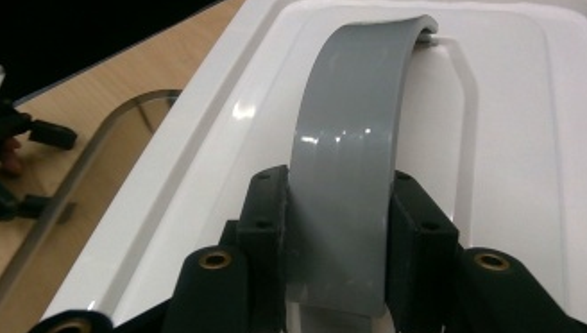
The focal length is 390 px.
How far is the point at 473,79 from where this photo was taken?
6.04 inches

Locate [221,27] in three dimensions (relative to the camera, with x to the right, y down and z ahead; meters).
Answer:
(-0.099, -0.189, 0.538)

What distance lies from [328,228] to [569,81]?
0.385 feet

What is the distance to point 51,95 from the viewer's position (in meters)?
0.47

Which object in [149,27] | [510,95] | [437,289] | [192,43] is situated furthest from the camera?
[149,27]

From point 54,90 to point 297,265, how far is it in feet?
1.64

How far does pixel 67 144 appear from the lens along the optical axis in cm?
39.8

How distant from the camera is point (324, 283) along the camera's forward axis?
8.7cm

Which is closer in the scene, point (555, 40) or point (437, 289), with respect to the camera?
point (437, 289)

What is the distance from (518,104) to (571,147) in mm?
26

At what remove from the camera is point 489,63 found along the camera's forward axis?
6.26 inches

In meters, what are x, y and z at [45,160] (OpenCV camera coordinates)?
(-0.258, -0.006, 0.401)

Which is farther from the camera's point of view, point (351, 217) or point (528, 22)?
point (528, 22)

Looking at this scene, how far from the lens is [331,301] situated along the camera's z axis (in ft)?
0.28

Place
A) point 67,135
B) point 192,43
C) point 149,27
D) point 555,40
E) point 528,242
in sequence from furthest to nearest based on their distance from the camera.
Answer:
point 149,27 → point 192,43 → point 67,135 → point 555,40 → point 528,242

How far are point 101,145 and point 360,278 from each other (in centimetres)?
20.4

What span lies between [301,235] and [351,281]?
0.050 ft

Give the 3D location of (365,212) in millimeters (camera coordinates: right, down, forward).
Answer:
(16, 10, 83)

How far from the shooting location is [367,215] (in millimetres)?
83

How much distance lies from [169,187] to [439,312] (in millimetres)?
99

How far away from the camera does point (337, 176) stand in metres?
0.09

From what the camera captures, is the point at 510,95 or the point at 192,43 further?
the point at 192,43

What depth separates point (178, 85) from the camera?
18.26 inches
